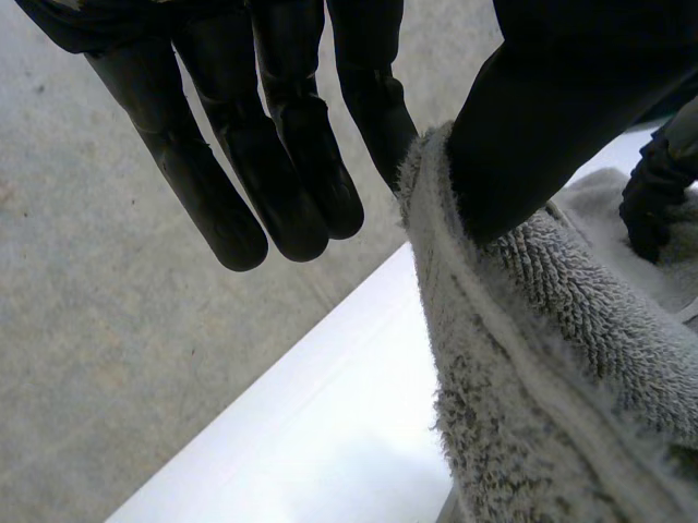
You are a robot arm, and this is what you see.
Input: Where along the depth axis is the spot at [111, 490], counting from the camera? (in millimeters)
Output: 580 mm
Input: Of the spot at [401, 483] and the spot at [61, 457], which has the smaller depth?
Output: the spot at [401, 483]
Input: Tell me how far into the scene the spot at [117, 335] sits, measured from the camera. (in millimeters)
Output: 579 mm
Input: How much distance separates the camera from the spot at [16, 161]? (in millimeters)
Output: 519 mm
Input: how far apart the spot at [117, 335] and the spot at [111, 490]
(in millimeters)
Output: 214 mm
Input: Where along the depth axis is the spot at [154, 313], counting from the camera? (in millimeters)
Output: 600 mm
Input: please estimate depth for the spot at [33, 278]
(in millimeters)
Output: 532 mm
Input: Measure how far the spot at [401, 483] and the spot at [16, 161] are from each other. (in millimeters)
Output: 575 mm
